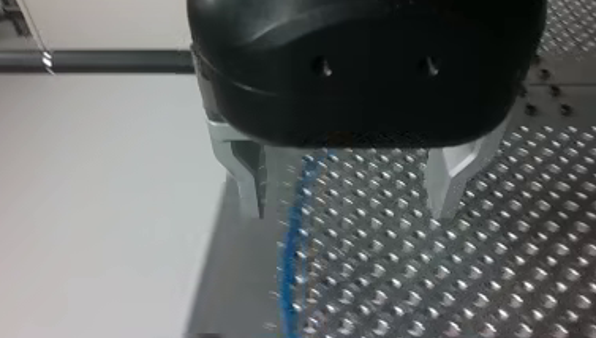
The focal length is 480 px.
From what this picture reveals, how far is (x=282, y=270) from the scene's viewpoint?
305 millimetres

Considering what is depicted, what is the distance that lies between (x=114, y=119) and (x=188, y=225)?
0.170m

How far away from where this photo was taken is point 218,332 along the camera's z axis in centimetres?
27.4

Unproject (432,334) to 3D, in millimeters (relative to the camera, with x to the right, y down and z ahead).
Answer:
(76, 93, 267)

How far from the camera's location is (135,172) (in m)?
0.393

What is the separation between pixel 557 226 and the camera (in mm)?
322

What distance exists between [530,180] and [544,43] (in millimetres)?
229

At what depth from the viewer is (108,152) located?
1.368ft

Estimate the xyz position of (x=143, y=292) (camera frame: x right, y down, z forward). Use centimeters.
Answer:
(-9.7, 7.8, 30.4)

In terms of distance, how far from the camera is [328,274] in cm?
30.1

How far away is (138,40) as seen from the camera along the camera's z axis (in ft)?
5.880

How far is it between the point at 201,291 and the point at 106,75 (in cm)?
33.4

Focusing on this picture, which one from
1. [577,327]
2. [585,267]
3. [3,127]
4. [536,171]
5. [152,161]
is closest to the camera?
[577,327]

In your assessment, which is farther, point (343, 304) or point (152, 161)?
point (152, 161)

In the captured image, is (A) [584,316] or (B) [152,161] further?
(B) [152,161]

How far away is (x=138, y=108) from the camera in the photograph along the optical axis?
0.471m

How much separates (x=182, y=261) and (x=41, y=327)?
88 millimetres
